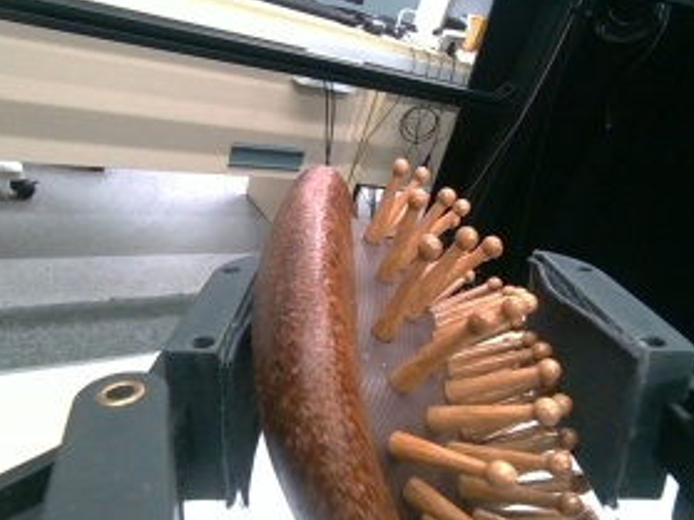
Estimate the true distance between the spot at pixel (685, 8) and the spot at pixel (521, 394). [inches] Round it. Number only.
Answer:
54
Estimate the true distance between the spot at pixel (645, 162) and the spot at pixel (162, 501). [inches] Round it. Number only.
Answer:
56
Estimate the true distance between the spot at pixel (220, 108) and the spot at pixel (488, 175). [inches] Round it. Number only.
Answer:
26
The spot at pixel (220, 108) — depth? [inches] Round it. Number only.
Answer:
51
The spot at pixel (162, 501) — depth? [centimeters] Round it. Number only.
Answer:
5
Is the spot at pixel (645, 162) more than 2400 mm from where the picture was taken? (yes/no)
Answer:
No.
